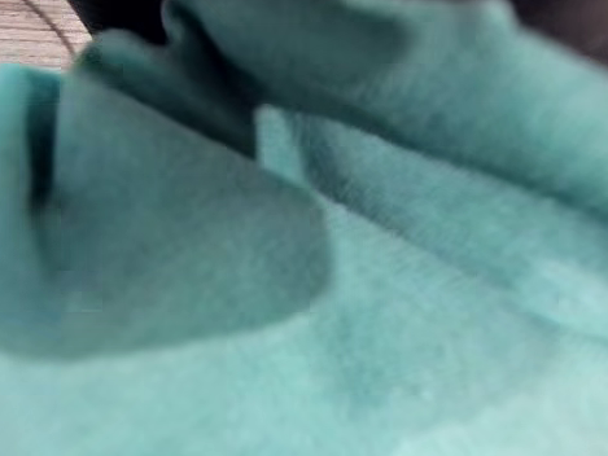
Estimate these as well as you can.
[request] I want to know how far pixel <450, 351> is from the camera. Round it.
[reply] around 0.06 meters
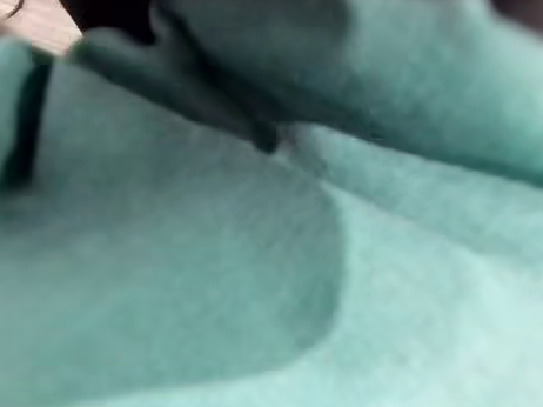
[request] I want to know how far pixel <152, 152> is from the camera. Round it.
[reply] around 0.06 meters
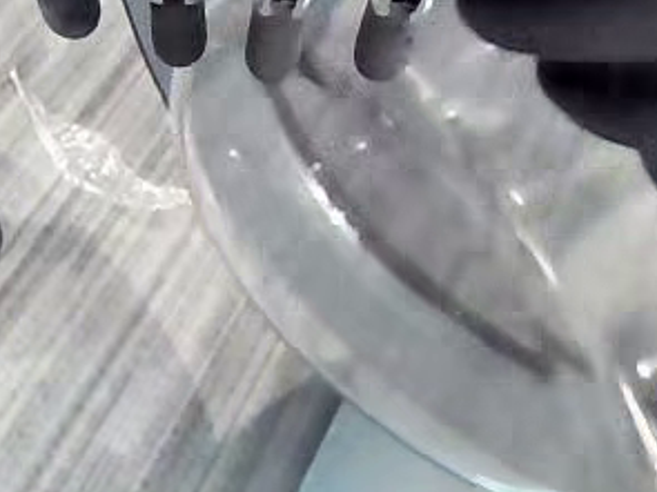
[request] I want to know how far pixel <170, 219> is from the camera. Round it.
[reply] around 0.63 meters
